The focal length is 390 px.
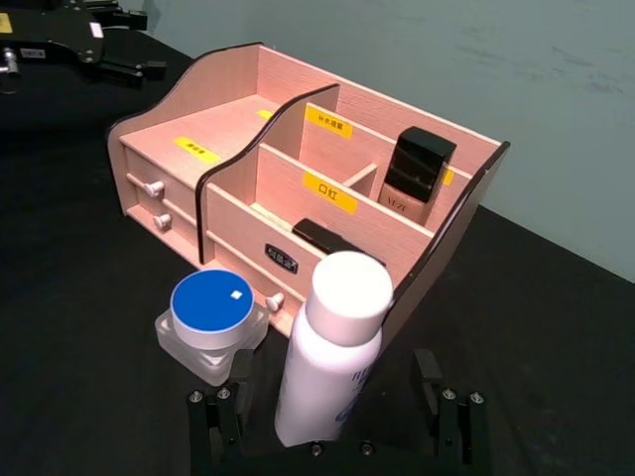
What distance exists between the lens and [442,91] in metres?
0.481

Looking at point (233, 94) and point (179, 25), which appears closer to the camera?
point (233, 94)

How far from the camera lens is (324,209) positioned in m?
0.307

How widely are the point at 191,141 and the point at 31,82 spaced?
0.395 metres

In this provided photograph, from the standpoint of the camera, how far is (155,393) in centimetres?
25.9

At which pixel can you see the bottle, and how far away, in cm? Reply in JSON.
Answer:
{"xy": [327, 368], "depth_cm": 17.1}

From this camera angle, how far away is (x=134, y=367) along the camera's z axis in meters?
0.270

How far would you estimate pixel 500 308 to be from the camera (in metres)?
0.363

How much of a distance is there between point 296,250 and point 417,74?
1.127ft

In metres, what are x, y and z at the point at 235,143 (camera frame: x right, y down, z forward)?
(-0.073, -0.087, 0.357)

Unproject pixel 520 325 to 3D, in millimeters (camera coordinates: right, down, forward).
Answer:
(185, 79, 351)

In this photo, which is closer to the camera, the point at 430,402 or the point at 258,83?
the point at 430,402

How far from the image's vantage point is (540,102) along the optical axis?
42.0cm

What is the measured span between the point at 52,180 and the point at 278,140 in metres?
0.254

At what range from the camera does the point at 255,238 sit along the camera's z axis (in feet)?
0.933

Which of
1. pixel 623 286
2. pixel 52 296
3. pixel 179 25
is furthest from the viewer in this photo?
pixel 179 25

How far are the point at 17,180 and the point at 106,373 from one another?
259 millimetres

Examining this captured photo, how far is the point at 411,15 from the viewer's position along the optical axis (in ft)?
1.517
